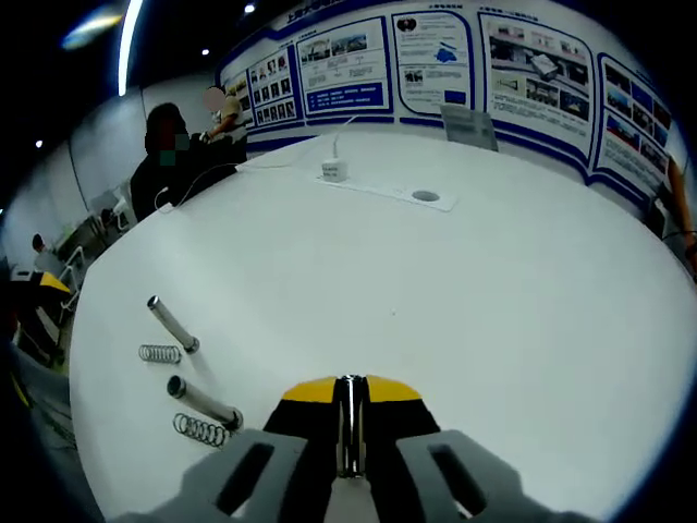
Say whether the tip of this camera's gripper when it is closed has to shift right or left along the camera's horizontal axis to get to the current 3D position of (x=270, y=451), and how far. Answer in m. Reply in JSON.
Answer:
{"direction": "left", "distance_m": 0.028}

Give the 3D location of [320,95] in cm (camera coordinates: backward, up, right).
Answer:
(-205.3, 199.7, -36.6)

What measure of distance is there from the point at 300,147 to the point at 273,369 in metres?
0.821

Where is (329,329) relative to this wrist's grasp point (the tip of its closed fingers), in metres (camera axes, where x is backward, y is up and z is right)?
(-0.039, 0.018, -0.021)

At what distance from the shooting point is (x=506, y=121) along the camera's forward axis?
1212 millimetres

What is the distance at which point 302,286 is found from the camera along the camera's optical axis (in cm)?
20.1

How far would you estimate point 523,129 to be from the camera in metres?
1.157

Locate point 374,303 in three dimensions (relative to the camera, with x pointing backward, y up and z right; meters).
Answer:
(-0.179, -0.027, 0.017)

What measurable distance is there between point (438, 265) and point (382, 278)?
0.185 ft

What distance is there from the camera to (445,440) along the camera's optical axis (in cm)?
5.0

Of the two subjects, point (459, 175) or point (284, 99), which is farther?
point (284, 99)

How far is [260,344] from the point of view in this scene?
0.157 meters

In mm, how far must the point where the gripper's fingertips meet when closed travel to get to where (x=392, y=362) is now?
27

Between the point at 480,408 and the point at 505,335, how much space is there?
6.3 centimetres

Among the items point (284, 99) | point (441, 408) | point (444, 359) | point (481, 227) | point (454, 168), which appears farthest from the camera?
point (284, 99)

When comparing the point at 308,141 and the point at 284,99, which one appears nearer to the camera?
the point at 308,141

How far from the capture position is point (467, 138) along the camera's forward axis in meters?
0.978

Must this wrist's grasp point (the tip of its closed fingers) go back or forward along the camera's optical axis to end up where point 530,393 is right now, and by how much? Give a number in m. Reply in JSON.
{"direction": "back", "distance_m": 0.024}

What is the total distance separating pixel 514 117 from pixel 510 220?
1.757 metres

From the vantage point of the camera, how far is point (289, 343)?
0.514ft

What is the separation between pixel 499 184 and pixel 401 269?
0.343 metres

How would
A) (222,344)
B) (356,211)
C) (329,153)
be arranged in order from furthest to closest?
(329,153), (356,211), (222,344)

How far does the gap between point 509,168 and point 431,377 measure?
61.7 cm

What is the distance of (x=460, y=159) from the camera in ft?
1.665

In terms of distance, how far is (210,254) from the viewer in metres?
0.260

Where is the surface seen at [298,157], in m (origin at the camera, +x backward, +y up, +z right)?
(-0.616, 0.336, -0.161)

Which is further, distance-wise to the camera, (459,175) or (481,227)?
(459,175)
